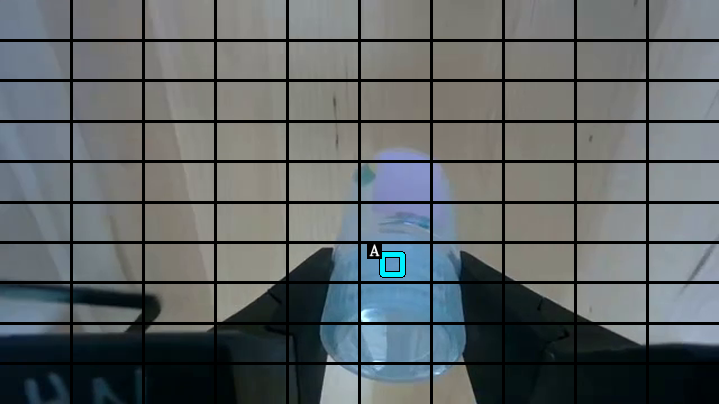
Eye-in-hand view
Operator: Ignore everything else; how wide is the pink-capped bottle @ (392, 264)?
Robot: approximately 3.1 centimeters
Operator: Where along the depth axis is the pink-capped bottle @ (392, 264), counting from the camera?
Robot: approximately 7.9 centimeters
